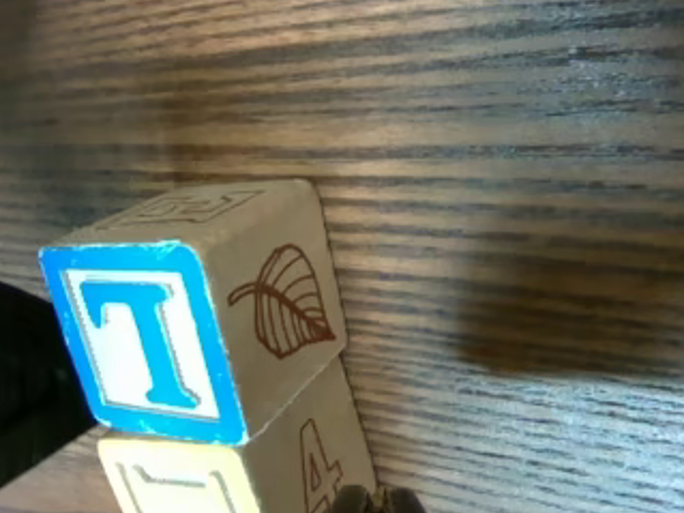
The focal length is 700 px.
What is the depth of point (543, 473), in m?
0.11
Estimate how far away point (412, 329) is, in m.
0.11
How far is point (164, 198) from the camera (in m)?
0.12
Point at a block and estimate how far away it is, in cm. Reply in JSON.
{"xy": [196, 301], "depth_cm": 8.9}
